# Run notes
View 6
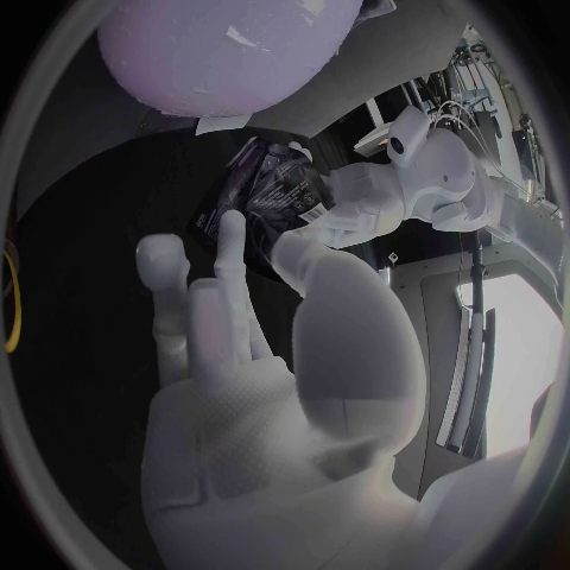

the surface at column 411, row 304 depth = 169.5 cm
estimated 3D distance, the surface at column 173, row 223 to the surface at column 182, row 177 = 15.8 cm
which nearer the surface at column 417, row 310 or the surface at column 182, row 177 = the surface at column 182, row 177
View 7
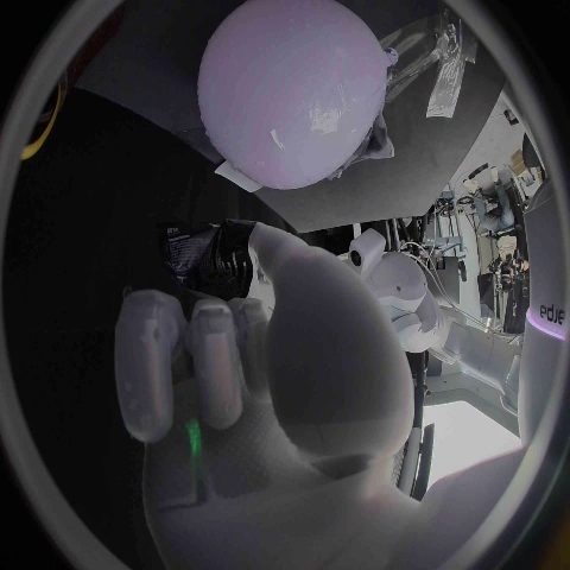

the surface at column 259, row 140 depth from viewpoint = 10.1 cm
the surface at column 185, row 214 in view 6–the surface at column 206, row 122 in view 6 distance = 34.7 cm
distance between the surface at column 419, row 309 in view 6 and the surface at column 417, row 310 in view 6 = 3.4 cm
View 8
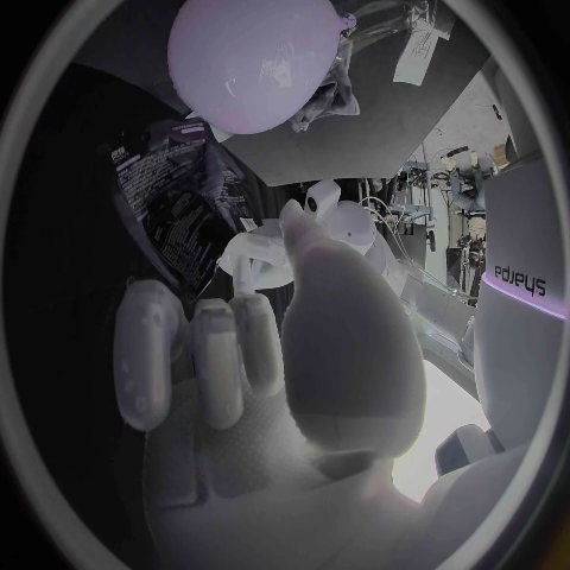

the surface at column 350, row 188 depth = 166.2 cm
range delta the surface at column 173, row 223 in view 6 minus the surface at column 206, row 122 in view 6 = 24.3 cm
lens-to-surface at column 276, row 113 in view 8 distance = 12.7 cm
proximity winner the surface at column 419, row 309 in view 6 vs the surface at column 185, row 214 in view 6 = the surface at column 185, row 214 in view 6
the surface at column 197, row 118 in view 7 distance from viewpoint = 18.9 cm
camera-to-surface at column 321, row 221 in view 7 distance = 62.2 cm
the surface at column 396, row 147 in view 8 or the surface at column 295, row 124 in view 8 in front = the surface at column 295, row 124 in view 8
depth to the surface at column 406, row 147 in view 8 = 33.2 cm
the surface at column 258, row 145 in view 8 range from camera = 40.5 cm
